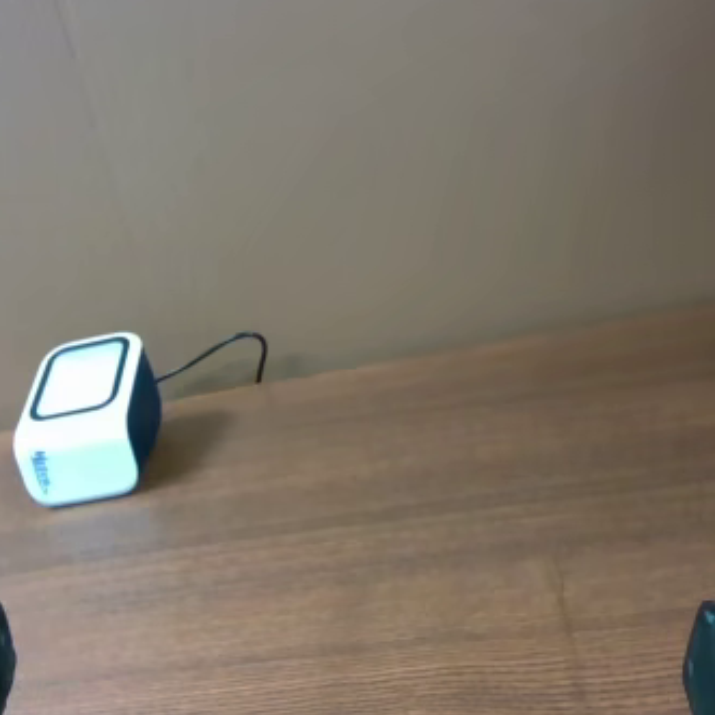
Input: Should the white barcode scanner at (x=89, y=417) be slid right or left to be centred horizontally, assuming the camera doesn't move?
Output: right
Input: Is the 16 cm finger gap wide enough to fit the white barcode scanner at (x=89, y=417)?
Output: yes
